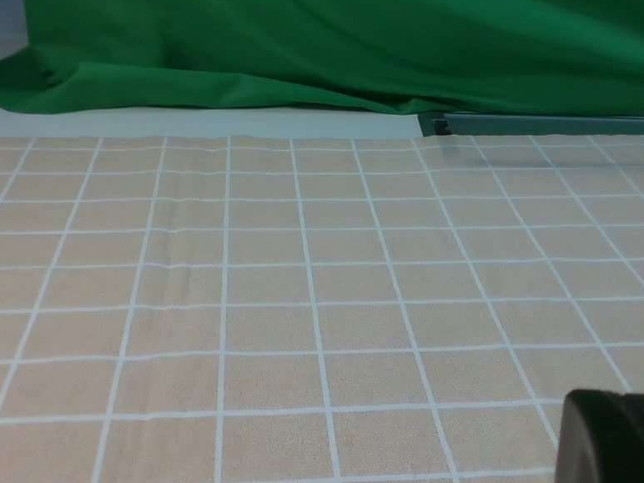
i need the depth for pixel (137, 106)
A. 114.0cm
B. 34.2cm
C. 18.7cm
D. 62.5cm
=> D
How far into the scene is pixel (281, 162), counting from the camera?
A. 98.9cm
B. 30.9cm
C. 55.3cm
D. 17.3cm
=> C
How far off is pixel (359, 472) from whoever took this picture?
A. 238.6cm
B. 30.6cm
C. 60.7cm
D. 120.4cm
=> B
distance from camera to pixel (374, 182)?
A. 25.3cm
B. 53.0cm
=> B
